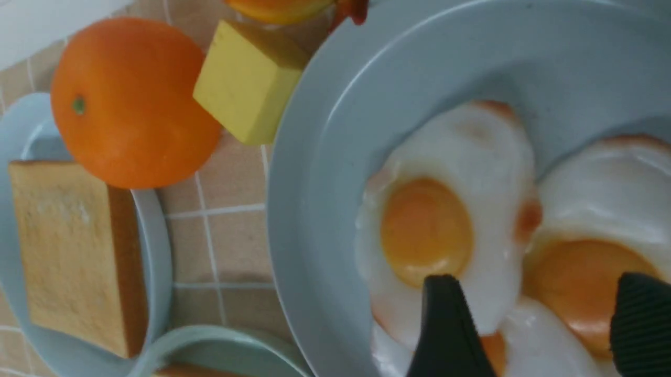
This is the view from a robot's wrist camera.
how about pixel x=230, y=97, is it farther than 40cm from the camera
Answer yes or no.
No.

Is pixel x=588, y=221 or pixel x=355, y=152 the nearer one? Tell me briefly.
Pixel x=588, y=221 and pixel x=355, y=152 differ in depth, and the closer of them is pixel x=588, y=221.

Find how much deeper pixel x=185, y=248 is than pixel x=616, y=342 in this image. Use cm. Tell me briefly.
The depth of pixel x=185, y=248 exceeds that of pixel x=616, y=342 by 15.9cm.

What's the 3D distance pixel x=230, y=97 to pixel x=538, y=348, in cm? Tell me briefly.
The distance from pixel x=230, y=97 to pixel x=538, y=348 is 14.2cm.

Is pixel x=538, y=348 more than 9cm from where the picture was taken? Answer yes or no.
Yes.

